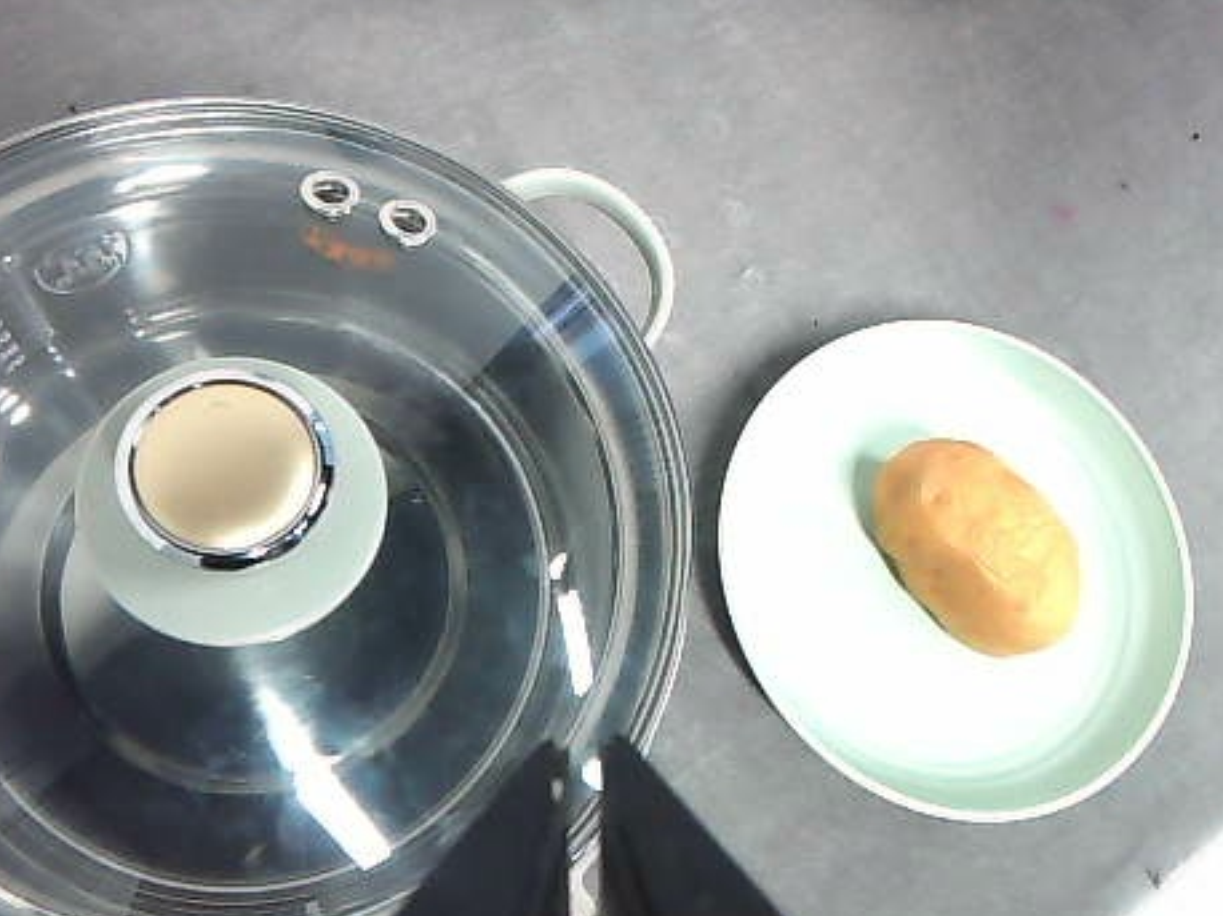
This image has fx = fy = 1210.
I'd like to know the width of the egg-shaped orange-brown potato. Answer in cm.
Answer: ~6.1 cm
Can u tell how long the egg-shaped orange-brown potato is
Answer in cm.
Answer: ~9.0 cm
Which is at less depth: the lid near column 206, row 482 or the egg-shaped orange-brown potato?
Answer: the lid
